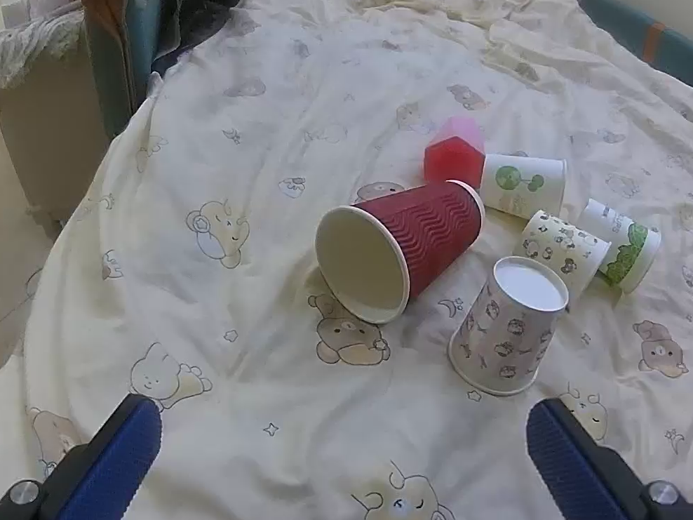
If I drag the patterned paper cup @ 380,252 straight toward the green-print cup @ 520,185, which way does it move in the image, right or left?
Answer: right
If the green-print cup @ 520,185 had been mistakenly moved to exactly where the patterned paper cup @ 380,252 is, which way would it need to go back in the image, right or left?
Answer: right
